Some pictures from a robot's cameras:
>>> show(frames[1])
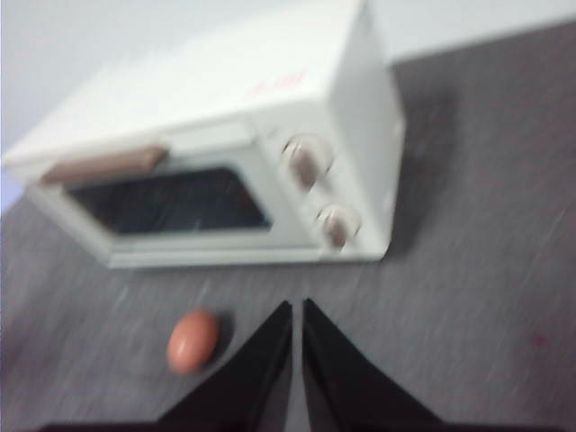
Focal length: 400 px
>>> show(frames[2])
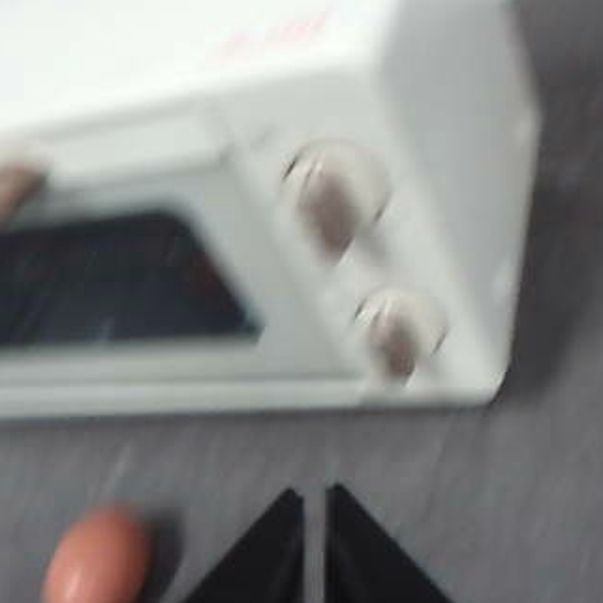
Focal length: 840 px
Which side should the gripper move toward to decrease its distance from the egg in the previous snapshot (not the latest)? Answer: Left.
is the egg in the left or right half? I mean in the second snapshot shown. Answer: Left.
